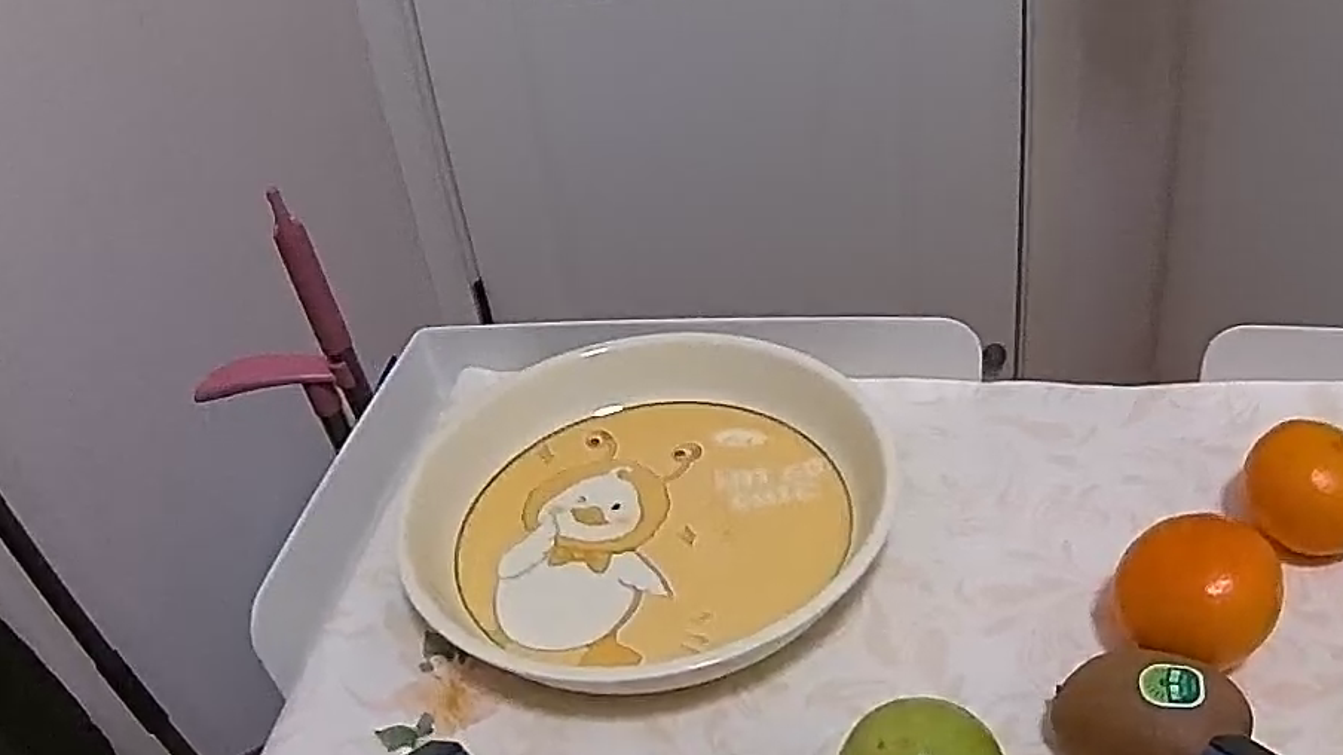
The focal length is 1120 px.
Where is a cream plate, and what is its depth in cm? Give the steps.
Pixel: (641, 517)
Edge pixels: (399, 552), (896, 477)
Size in pixels = √((896 − 399)² + (552 − 477)²) = 503 px
Actual size ≈ 19.7 cm
Distance from the camera = focal length × actual size ÷ size in pixels = 1120 × 19.7 ÷ 503 = 43.9 cm
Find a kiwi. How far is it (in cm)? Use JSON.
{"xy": [1135, 718], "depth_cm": 33.5}
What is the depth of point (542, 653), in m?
0.404
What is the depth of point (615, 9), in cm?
124.1
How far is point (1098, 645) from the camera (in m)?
0.400
